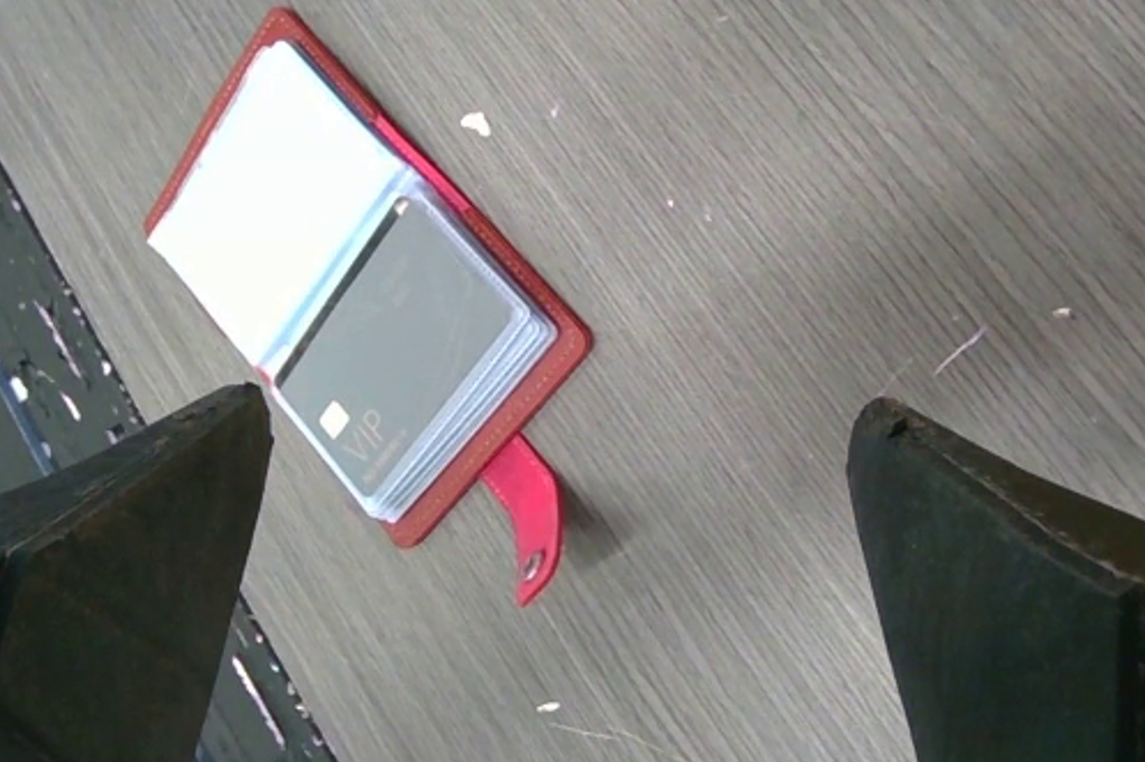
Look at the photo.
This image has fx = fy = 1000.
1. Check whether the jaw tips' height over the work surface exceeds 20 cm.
No
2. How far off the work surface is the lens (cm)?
The camera is 26.2 cm above the work surface.
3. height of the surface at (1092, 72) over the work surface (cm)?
Measured up from the work surface, the surface at (1092, 72) is at 0.0 cm.
